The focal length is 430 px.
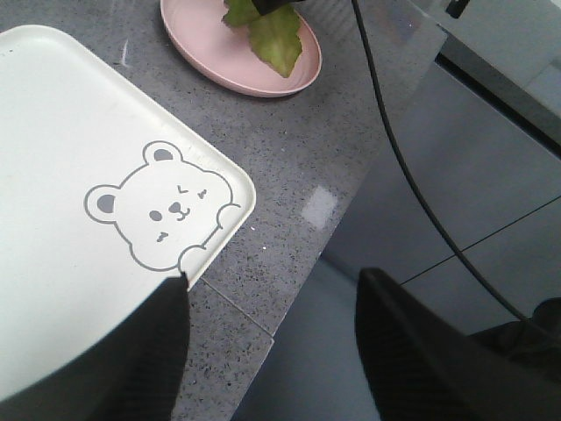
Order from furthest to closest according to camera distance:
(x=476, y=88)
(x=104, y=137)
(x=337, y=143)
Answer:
1. (x=476, y=88)
2. (x=337, y=143)
3. (x=104, y=137)

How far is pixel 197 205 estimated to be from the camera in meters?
0.373

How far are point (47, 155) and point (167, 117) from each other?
10.6 centimetres

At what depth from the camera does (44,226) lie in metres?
0.313

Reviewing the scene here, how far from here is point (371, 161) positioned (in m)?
0.504

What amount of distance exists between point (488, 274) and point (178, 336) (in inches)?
44.25

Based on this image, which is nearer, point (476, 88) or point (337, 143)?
point (337, 143)

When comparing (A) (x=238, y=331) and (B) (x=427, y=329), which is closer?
(B) (x=427, y=329)

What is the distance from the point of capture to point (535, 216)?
0.912 metres

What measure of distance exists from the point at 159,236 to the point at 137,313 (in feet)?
0.845

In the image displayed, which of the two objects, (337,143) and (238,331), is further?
(337,143)

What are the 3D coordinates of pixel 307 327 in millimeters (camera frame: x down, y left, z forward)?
(388, -110, 1249)

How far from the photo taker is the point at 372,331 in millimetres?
105

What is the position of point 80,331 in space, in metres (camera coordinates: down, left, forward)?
(0.091, 0.124, 0.287)

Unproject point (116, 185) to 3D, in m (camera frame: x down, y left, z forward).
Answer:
(-0.006, 0.124, 0.353)

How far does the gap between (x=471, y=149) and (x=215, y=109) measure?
2.128ft

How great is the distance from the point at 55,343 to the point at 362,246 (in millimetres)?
1067

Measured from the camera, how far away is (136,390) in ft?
0.248

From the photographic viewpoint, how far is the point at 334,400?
116.4cm

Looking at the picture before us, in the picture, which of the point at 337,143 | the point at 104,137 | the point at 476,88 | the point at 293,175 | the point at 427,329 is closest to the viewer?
the point at 427,329

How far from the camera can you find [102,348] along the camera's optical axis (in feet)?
0.263

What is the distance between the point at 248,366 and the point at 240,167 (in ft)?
0.599

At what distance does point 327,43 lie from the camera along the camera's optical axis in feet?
1.966
